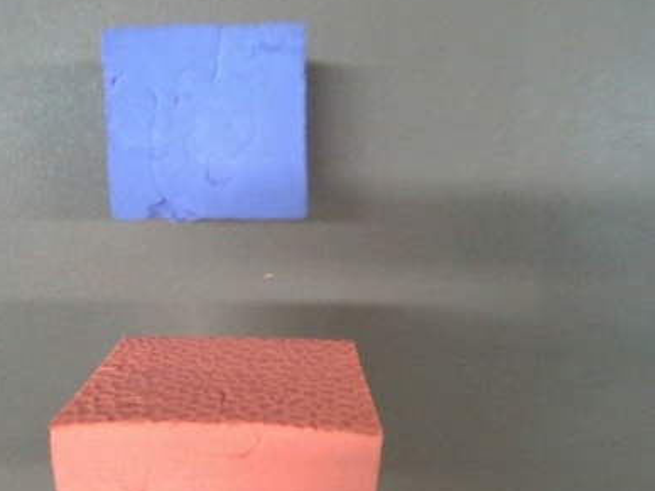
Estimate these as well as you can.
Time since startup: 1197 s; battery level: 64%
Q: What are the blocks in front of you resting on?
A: They are resting on a plain dark grey surface.
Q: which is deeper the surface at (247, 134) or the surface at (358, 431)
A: The surface at (247, 134).
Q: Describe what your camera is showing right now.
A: A blue block and a pinkish-red block with a textured side sit apart on a plain dark grey surface.
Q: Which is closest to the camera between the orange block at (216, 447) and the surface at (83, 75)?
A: The orange block at (216, 447).
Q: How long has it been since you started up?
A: It has been 1197 seconds since startup.
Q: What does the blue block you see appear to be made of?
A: It looks like foam.
